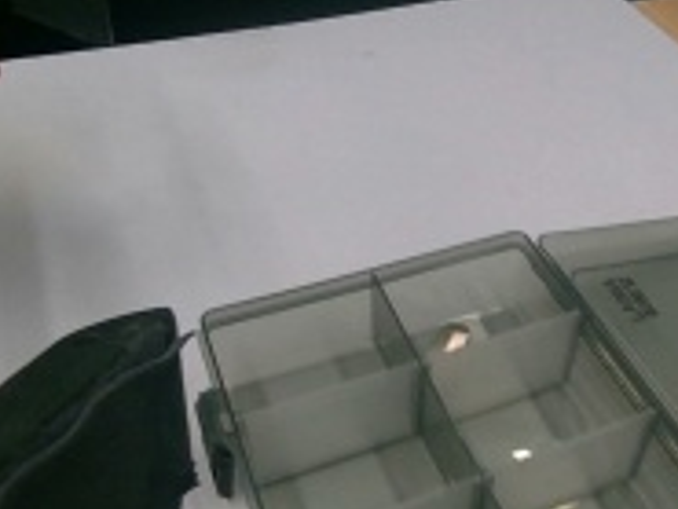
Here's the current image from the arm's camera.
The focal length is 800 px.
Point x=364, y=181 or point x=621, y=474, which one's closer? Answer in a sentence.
In the depth comparison of point x=621, y=474 and point x=364, y=181, the closer one is point x=621, y=474.
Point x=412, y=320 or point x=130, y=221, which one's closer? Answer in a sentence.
In the depth comparison of point x=130, y=221 and point x=412, y=320, the closer one is point x=412, y=320.
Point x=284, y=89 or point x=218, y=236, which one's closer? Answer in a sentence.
In the depth comparison of point x=218, y=236 and point x=284, y=89, the closer one is point x=218, y=236.
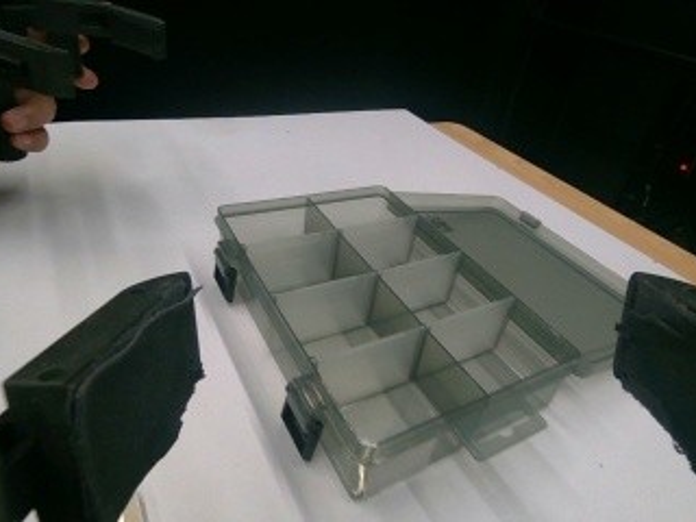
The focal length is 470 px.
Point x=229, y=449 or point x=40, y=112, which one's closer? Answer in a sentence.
In the depth comparison of point x=40, y=112 and point x=229, y=449, the closer one is point x=229, y=449.
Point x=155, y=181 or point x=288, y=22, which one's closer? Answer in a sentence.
In the depth comparison of point x=288, y=22 and point x=155, y=181, the closer one is point x=155, y=181.
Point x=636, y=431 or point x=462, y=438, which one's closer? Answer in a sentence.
In the depth comparison of point x=462, y=438 and point x=636, y=431, the closer one is point x=462, y=438.
